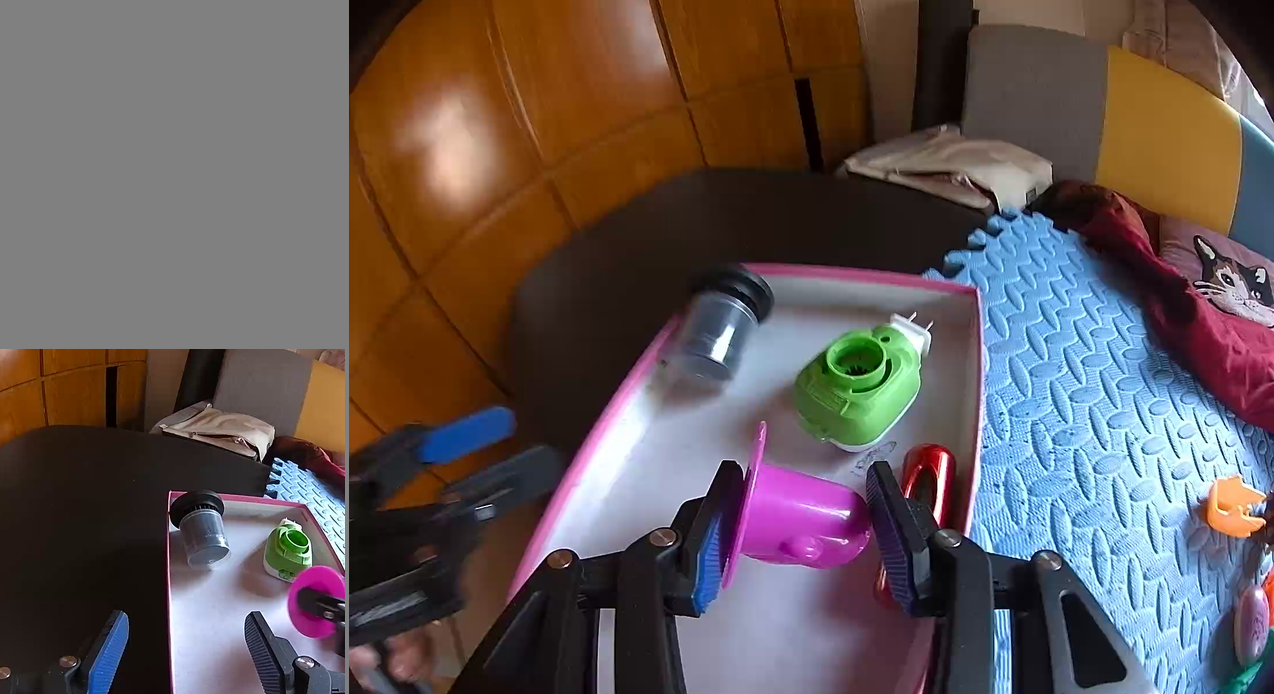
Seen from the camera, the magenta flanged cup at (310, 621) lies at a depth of 148 mm.
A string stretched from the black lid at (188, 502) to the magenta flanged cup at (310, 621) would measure 155 mm.
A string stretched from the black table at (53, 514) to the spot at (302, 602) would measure 319 mm.
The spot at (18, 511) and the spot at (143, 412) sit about 1239 mm from each other.
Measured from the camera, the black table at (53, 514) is 307 mm away.
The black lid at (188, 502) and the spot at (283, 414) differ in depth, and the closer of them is the black lid at (188, 502).
